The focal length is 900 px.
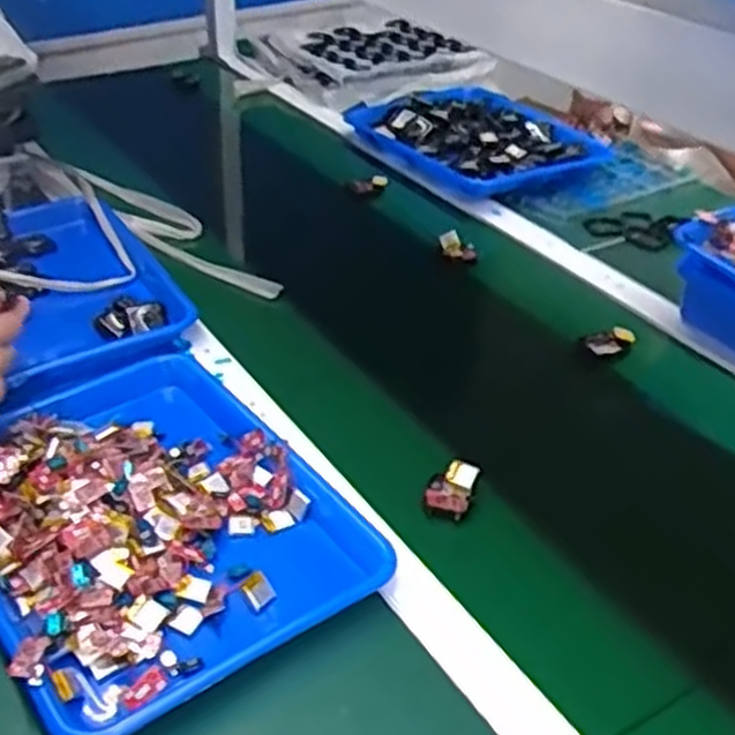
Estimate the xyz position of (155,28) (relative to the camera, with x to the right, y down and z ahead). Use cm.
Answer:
(-51.4, -81.8, 220.3)

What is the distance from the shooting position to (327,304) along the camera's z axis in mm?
927

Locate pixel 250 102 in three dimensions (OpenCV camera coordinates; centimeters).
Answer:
(-19.4, -43.9, 150.9)

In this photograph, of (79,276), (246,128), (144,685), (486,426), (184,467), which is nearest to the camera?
(144,685)

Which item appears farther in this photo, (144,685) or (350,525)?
(350,525)

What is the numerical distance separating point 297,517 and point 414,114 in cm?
76.8

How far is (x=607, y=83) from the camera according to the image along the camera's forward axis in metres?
0.388

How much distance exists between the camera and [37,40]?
7.079 feet

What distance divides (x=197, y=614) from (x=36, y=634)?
4.05 inches

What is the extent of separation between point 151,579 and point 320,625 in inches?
4.87

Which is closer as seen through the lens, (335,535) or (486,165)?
(335,535)

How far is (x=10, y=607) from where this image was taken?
58.9 cm

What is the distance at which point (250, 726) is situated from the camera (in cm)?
54.2

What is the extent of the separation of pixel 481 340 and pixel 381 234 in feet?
0.849

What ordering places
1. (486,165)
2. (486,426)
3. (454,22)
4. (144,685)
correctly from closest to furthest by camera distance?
1. (454,22)
2. (144,685)
3. (486,426)
4. (486,165)

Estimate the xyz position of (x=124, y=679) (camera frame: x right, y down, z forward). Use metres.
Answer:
(-0.154, 0.197, 0.556)

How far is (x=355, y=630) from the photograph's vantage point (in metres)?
0.578

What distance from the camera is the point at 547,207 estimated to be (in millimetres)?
1144

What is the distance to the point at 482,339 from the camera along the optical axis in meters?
0.915

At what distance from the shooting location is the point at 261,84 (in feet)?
4.941

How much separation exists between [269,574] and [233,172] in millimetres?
1133

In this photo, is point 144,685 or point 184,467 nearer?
point 144,685

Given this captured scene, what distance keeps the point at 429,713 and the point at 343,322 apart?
46.2 centimetres
